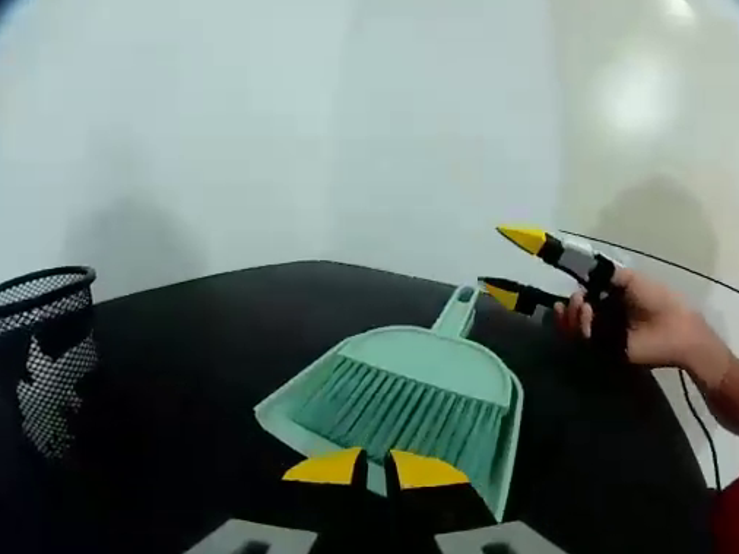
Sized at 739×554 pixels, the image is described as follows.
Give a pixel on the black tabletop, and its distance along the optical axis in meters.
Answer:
(190,373), 0.200 meters

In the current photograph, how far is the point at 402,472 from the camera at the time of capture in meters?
0.084

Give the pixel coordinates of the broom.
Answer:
[389, 412]

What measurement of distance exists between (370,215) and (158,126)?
478 mm

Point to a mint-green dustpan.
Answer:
(471, 395)

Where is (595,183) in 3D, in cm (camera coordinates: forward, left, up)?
(43.3, -40.5, 18.3)

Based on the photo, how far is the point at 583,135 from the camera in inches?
16.79

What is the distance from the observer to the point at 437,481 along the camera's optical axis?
7.8 centimetres

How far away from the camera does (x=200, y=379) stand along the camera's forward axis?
0.194m

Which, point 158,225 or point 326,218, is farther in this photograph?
point 326,218

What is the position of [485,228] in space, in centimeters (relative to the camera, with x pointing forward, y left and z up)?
(56.0, -22.1, 9.6)

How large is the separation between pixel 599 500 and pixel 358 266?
2.049ft

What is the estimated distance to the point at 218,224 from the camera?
1.690 ft

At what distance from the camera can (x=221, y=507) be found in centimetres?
9.5

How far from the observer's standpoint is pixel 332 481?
77 millimetres

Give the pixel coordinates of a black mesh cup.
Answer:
(34, 351)

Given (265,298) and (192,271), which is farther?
(192,271)

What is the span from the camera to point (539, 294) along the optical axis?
0.942ft

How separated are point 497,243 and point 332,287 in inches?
12.52

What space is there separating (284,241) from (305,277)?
15.8 centimetres

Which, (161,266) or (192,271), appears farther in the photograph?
(192,271)
